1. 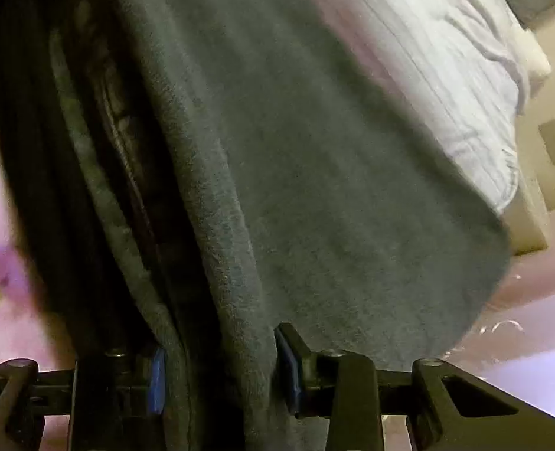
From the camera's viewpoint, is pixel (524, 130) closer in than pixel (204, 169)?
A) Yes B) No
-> B
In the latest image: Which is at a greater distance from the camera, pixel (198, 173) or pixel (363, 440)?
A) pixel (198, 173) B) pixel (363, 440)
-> A
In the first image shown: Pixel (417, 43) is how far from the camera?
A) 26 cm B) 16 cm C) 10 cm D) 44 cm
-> D
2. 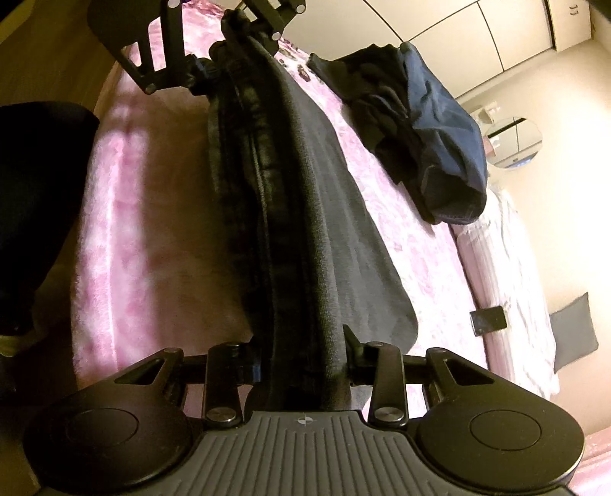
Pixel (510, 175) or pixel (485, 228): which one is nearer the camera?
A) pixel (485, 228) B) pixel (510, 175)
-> A
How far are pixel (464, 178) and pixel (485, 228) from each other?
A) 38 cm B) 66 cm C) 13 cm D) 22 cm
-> A
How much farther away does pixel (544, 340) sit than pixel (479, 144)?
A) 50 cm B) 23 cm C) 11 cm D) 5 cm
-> A
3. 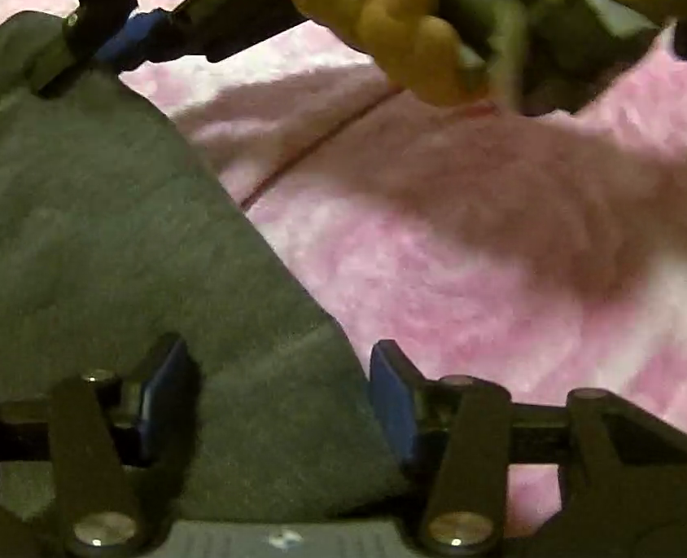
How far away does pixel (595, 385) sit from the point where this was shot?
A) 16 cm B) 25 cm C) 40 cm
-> A
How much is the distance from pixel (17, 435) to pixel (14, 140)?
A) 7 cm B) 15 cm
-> B
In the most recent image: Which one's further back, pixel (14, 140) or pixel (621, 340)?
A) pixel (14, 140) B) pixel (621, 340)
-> A
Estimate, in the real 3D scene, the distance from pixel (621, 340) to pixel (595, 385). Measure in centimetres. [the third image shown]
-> 2 cm
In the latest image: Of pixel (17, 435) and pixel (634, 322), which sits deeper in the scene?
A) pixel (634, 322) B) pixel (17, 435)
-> A
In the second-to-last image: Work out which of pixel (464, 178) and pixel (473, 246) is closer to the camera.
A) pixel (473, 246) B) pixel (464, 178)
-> B
